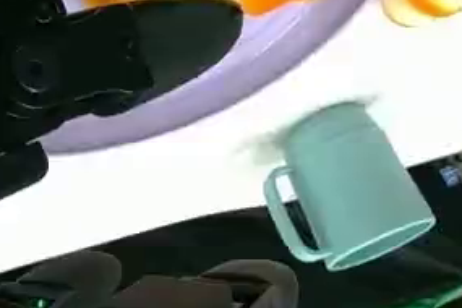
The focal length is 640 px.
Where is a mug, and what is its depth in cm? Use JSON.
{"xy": [363, 206], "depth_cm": 40.3}
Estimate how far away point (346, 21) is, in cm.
27.3
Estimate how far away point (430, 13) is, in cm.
29.1
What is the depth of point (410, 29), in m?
0.365
